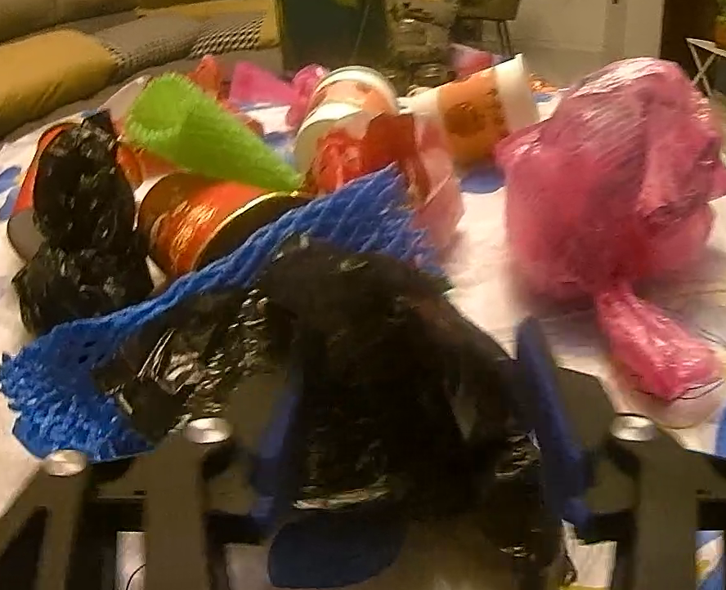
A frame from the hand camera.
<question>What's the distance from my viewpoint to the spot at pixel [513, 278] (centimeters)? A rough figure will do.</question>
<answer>23 centimeters.</answer>
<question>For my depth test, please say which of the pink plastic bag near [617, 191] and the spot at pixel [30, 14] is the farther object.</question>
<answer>The spot at pixel [30, 14].</answer>
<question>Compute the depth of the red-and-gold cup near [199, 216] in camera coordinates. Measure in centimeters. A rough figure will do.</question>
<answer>20 centimeters.</answer>
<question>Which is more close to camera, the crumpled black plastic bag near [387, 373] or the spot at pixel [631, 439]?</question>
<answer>The spot at pixel [631, 439].</answer>
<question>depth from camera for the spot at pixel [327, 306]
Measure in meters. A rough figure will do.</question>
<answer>0.11 meters.</answer>
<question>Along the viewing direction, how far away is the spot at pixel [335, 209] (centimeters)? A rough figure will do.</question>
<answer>18 centimeters.</answer>
